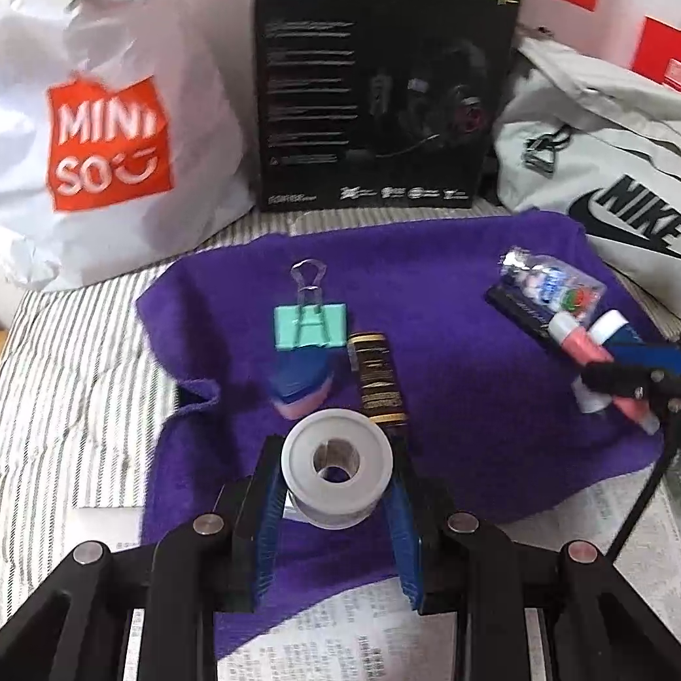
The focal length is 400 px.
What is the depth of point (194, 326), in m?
0.230
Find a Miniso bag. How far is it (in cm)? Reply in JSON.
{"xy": [104, 135], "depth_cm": 18.3}
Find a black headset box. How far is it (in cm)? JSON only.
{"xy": [381, 58], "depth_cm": 24.5}
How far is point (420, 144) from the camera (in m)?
0.312
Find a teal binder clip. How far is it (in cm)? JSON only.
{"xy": [305, 324], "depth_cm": 24.6}
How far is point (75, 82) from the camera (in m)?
0.158
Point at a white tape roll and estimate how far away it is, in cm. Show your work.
Location: (337, 459)
Endpoints: (287, 484), (390, 450)
Apparent size = √((390 - 287)² + (484 - 450)²) = 108 px
True size ≈ 2.8 cm
Depth = focal length · true size / apparent size = 400 · 2.8 / 108 = 10.4 cm
